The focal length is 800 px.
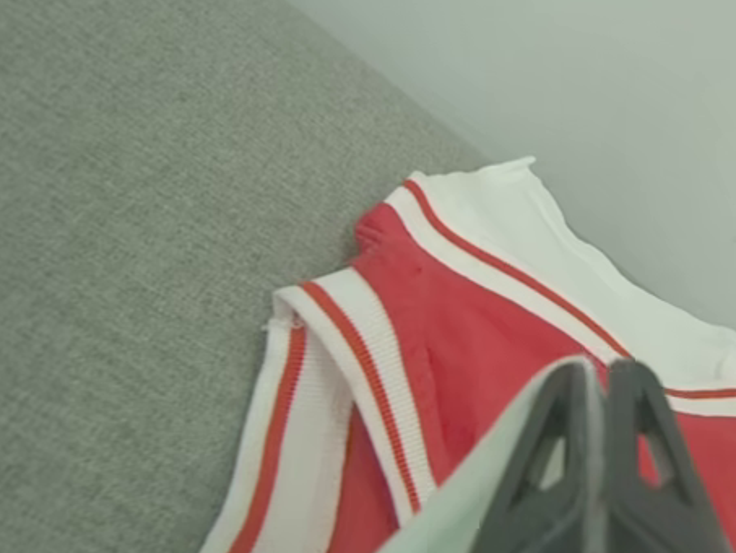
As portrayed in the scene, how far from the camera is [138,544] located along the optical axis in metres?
0.15

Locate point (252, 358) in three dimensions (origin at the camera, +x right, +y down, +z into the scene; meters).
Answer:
(-0.025, 0.019, 0.190)

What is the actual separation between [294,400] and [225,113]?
0.323 feet

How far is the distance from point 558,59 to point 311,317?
30.8 cm

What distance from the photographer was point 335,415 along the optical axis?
7.43 inches

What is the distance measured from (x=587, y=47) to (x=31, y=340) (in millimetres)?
359

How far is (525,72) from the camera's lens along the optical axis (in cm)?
45.7

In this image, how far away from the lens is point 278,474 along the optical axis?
0.561 ft

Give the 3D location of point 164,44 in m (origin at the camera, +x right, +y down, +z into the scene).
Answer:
(-0.054, -0.065, 0.251)

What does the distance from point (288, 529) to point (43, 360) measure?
0.06m

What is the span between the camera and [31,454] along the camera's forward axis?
151mm

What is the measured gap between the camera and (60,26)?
22.9 cm

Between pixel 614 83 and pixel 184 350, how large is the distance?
343mm

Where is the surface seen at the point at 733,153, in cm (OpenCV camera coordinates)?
(21.6, -7.7, 44.4)

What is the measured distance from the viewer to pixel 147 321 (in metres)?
0.18

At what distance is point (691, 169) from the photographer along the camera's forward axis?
45.7cm

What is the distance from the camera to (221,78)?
25.7 cm
